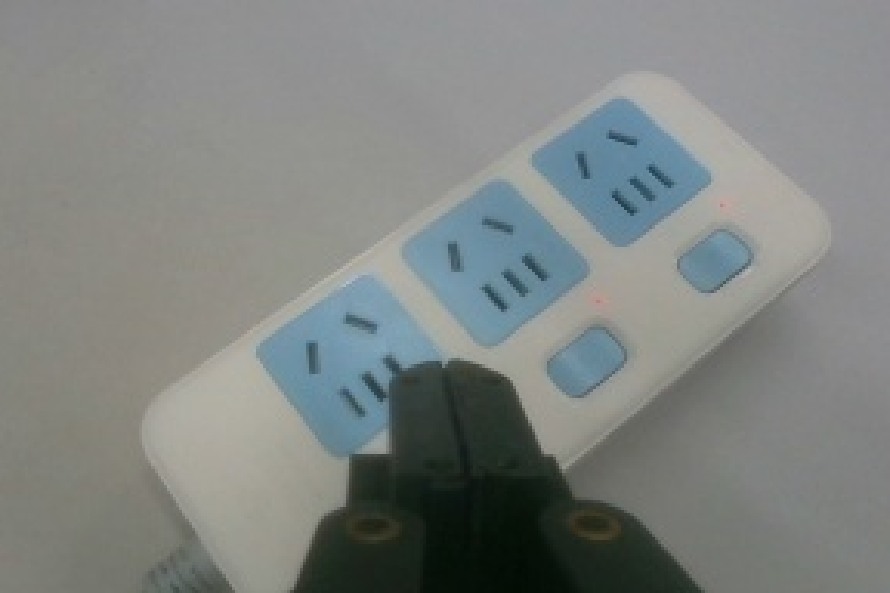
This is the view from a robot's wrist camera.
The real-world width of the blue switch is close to 0.4 inches.
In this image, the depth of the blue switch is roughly 6.0 inches.
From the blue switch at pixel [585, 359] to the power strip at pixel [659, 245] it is 1.4 inches.
